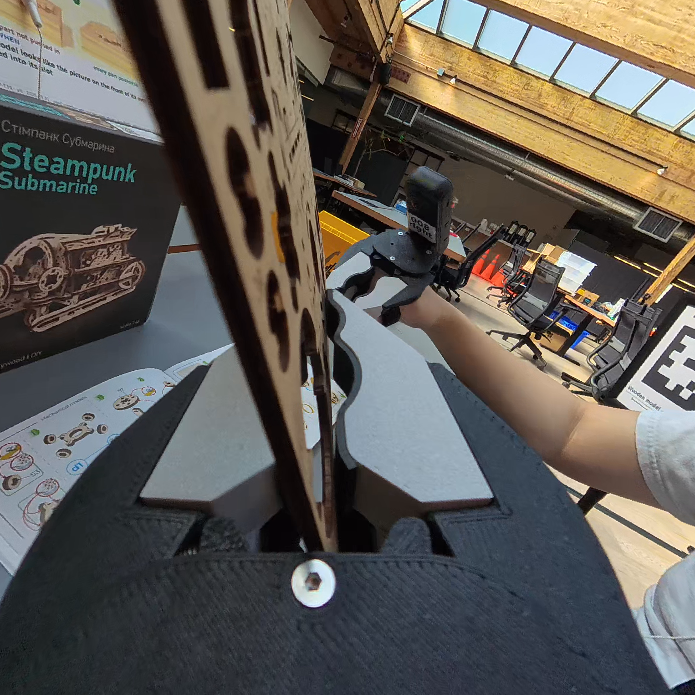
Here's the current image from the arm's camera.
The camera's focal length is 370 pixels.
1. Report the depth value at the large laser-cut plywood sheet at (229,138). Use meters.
0.04
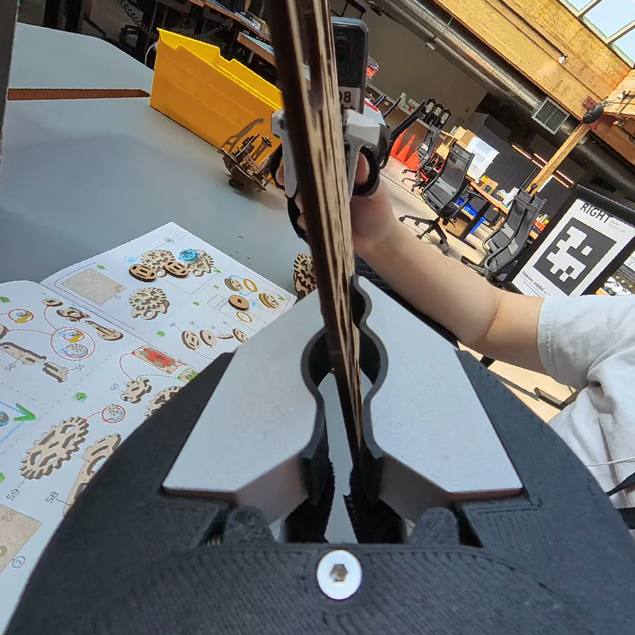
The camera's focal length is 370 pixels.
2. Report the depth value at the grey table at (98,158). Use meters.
0.40
